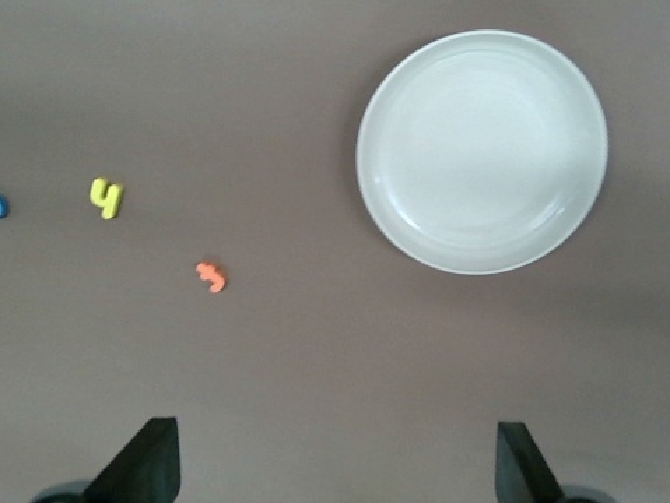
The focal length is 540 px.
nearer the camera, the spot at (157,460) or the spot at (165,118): spot at (157,460)
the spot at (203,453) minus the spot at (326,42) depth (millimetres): 174
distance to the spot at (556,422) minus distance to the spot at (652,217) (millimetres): 87
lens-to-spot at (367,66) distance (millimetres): 434
